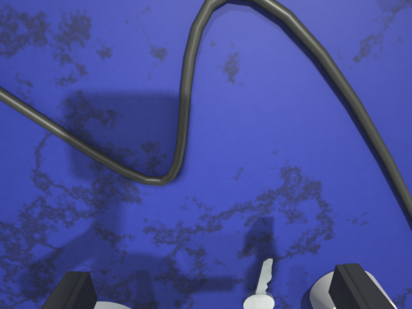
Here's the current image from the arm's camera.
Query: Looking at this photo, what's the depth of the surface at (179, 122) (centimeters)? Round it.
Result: 11cm.
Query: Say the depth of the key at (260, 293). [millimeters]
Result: 162mm.
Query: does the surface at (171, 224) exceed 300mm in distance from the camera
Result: No.
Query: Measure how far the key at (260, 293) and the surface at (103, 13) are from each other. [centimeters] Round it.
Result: 18cm.
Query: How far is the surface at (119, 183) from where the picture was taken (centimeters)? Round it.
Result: 13cm.
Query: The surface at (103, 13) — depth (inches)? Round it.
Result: 4in.
